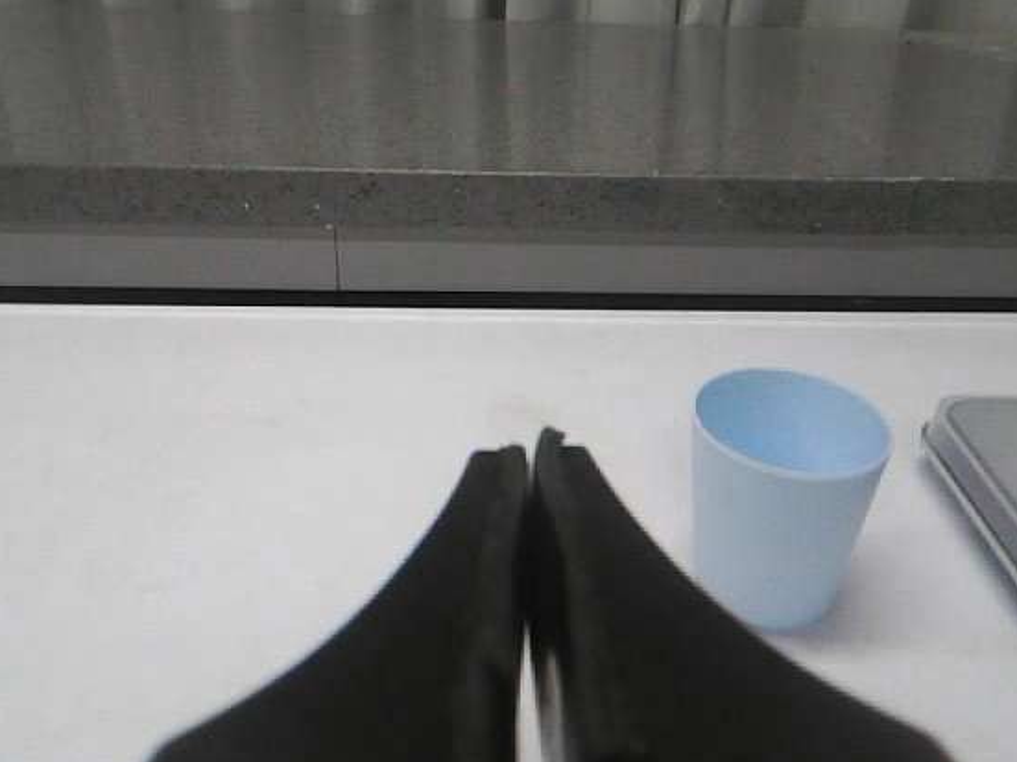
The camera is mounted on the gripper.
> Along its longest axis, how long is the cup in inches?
In real life, the cup is about 4.0 inches long.
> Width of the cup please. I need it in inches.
The span of the cup from edge to edge is 2.6 inches.
